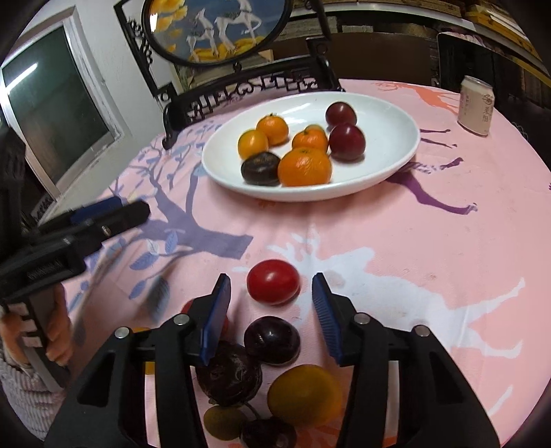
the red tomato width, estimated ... 33 millimeters
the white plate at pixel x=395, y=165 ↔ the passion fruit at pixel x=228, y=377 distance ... 177 millimeters
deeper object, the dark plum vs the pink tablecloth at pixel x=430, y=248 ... the pink tablecloth
